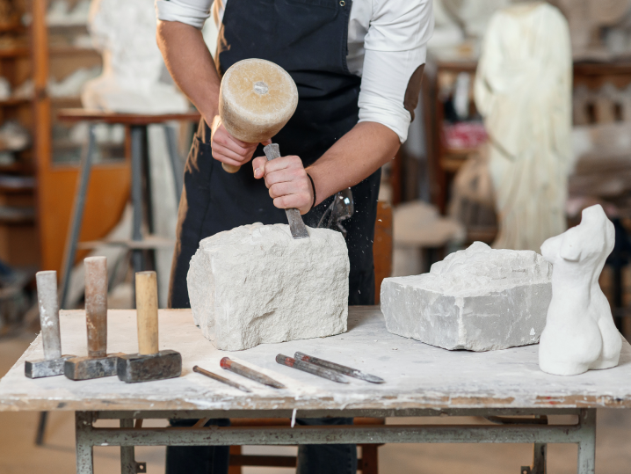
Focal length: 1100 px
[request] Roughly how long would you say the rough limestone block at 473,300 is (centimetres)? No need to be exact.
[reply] Looks like 37 centimetres.
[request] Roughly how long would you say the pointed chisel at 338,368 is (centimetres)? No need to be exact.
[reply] Looks like 19 centimetres.
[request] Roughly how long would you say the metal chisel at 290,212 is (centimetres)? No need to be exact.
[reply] Looks like 22 centimetres.
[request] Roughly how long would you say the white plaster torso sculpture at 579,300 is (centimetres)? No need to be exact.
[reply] Looks like 33 centimetres.
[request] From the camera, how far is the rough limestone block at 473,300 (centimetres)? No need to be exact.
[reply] Looks like 234 centimetres.
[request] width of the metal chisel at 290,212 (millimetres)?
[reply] I'd put it at 28 millimetres.
